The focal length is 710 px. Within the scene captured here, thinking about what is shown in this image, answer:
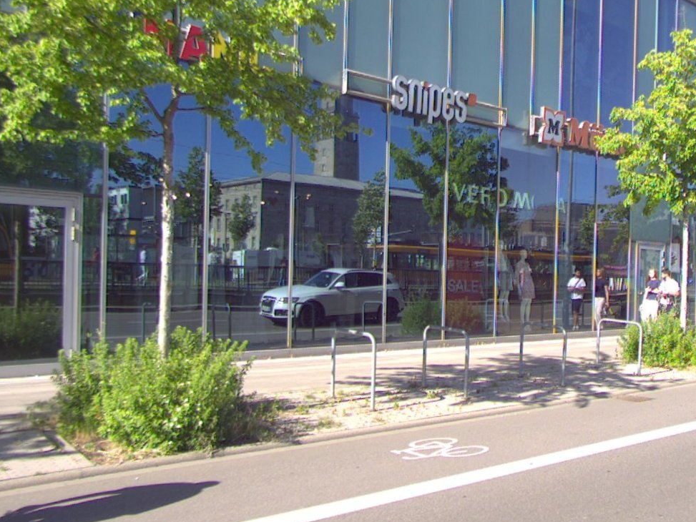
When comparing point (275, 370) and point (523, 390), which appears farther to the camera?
point (275, 370)

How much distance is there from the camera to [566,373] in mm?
10806

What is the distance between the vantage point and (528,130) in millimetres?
15686

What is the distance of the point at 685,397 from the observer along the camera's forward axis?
9.17 meters

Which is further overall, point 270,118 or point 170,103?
point 270,118

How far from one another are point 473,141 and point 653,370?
27.4 ft

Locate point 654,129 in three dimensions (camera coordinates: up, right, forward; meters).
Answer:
(2.27, 5.47, 12.23)

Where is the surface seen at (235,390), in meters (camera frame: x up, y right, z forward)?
(-1.38, -1.21, 7.97)

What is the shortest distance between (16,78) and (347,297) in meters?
14.9

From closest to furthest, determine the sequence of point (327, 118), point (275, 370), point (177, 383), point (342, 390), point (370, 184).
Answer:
point (177, 383) < point (327, 118) < point (342, 390) < point (275, 370) < point (370, 184)

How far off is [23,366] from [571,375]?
25.5ft

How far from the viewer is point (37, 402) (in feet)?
23.3

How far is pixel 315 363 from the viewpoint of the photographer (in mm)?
11277

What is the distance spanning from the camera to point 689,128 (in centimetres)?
1265

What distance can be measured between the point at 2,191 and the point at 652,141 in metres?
10.8

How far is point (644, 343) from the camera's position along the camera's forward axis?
42.5 feet

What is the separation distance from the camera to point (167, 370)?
657 centimetres

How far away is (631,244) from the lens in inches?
697

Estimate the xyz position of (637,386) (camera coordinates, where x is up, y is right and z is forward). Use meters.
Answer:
(-1.78, 4.28, 10.07)

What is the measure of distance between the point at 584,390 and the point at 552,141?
26.4 ft

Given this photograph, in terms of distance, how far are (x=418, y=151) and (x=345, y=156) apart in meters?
6.08

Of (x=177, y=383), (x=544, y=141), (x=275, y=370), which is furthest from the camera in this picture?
(x=544, y=141)

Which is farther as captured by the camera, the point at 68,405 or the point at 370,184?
the point at 370,184
